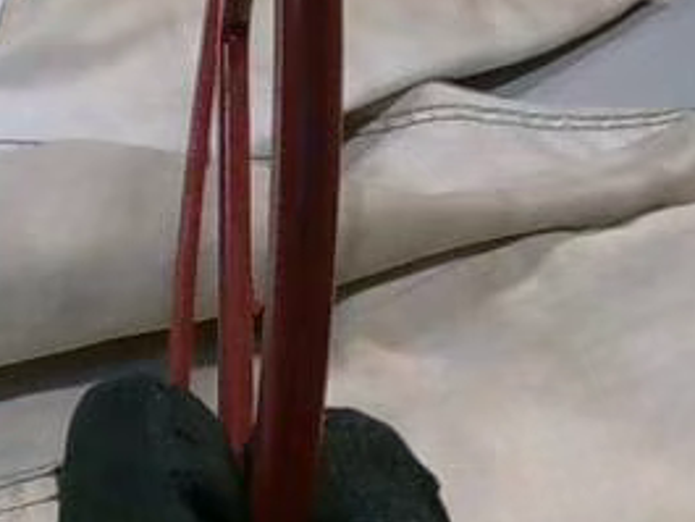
| the surface at (19, 11) depth | 40 cm |
| depth to the surface at (287, 329) | 7 cm |
| the surface at (491, 405) or the surface at (465, 279) farther away | the surface at (465, 279) |
| the surface at (384, 106)-the surface at (685, 376) closer to camera | the surface at (685, 376) |
| the surface at (536, 211) z distance from camera | 25 cm |
